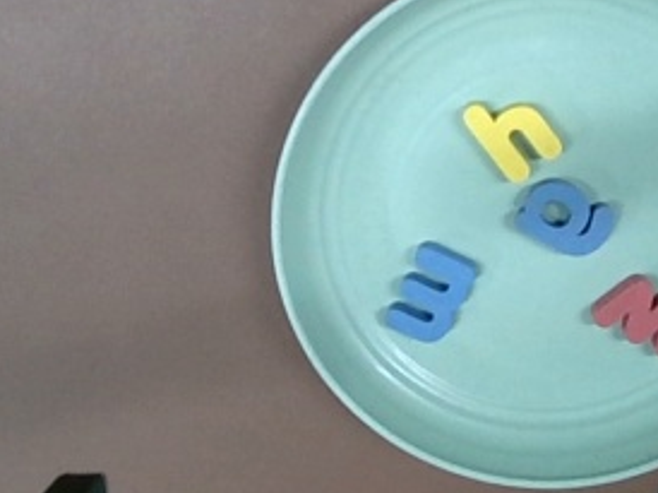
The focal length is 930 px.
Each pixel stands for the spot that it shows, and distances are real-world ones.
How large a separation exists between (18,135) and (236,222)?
0.090 metres

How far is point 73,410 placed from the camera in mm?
410

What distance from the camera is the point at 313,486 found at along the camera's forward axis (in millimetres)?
404

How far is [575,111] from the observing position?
1.080 feet

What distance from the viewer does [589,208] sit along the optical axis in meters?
0.333

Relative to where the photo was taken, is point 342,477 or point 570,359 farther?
point 342,477

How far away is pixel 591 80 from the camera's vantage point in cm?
32.4

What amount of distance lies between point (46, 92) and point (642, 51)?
8.78 inches

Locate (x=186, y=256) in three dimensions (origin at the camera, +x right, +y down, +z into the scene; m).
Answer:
(-0.055, 0.003, 0.379)

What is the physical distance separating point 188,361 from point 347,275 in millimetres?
80

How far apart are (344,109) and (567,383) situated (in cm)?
13.9

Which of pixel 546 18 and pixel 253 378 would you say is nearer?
pixel 546 18

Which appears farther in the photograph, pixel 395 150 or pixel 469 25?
pixel 395 150

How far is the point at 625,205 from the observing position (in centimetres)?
33.8

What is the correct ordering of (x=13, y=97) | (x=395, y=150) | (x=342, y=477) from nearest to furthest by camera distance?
(x=395, y=150) < (x=13, y=97) < (x=342, y=477)

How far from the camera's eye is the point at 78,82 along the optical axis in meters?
0.362

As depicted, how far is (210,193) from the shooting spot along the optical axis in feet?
1.209

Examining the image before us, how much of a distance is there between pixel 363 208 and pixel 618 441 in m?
0.134

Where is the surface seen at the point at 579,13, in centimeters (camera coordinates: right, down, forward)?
(8.8, -8.2, 31.4)

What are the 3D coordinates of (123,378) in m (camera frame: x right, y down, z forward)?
(-0.083, 0.054, 0.401)

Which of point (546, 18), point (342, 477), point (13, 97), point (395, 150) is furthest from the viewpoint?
point (342, 477)

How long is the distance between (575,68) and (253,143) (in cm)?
12.4

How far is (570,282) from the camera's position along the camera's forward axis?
351mm
